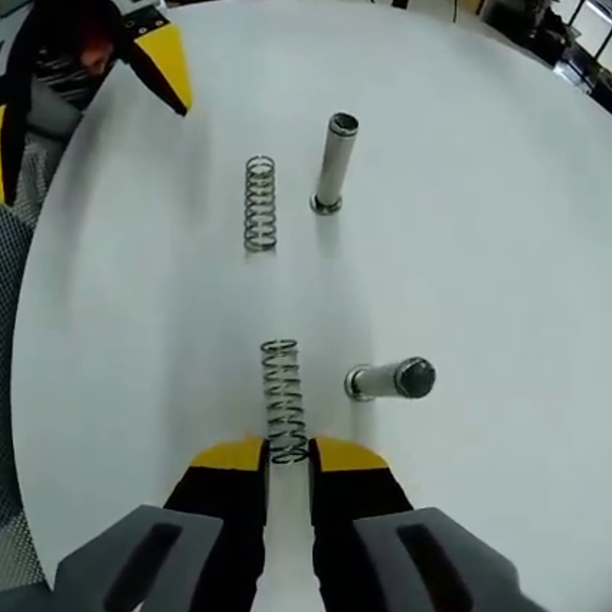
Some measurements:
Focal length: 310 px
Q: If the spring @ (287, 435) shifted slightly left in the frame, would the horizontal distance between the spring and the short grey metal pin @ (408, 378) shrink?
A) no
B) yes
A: A
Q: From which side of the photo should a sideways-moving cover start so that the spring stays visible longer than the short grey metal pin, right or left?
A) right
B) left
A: A
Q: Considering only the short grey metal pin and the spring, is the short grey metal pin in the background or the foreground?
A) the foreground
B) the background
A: A
